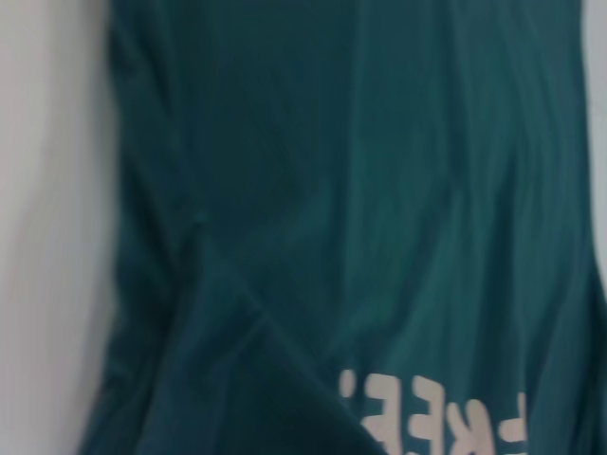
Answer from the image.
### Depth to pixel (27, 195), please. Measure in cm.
19.9 centimetres, roughly.

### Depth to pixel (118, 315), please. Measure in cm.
21.3 centimetres, roughly.

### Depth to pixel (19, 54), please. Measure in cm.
20.6 centimetres, roughly.

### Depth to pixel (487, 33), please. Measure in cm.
45.8 centimetres, roughly.

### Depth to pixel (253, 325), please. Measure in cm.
24.4 centimetres, roughly.

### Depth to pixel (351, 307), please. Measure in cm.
29.4 centimetres, roughly.

